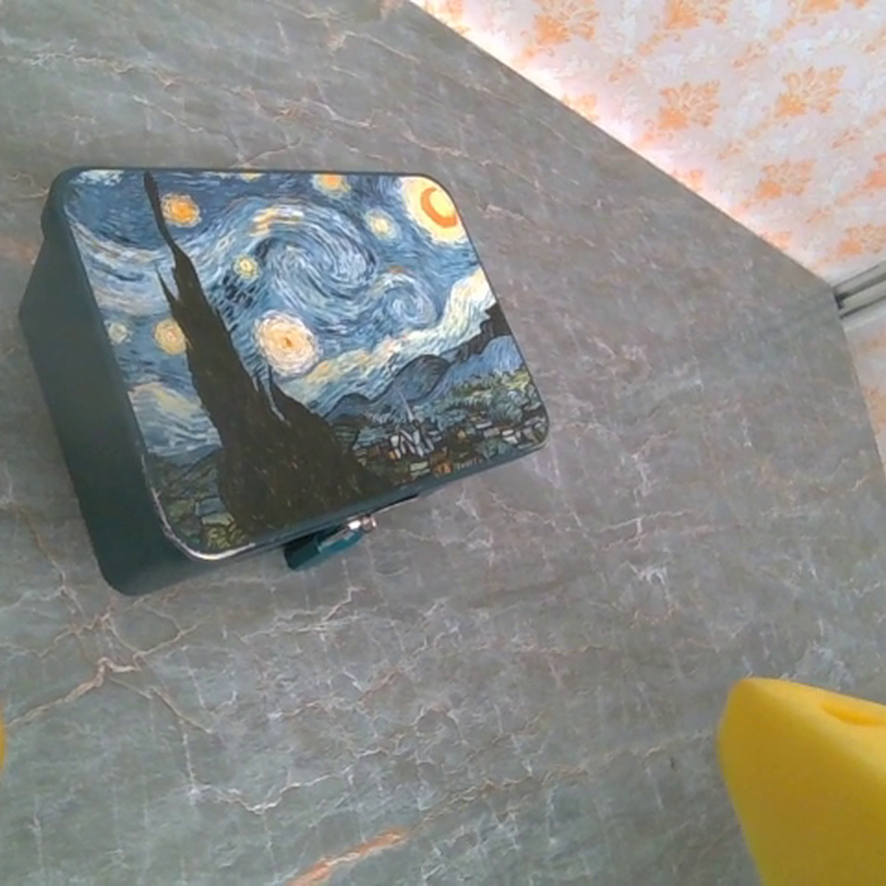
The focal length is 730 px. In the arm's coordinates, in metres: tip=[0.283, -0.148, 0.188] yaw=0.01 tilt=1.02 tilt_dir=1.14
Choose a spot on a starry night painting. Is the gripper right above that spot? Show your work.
Starry night painting: at (314, 349)
Spot straight below the gripper: (47, 750)
Offset right in the image ≈ 0.049 m
Offset up in the image ≈ 0.125 m
Image right, in the arm's axes = (cos(yaw), sin(yaw)) = (cos(0.01), sin(0.01)) = (1.000, 0.010)
Image up, in the arm's axes = (-sin(yaw), cos(yaw)) = (-0.010, 1.000)
Move = offset right × image right + offset up × image up = 0.049 × (1.000, 0.010) + 0.125 × (-0.010, 1.000) = (0.048, 0.125) m
Target = tip + move = (0.283, -0.148) + (0.048, 0.125) = (0.331, -0.023) m
Distance to move = √(0.048² + 0.125²) = 0.134 m
Lined up (within 0.02 m)? 0.134 ≥ 0.02, so no
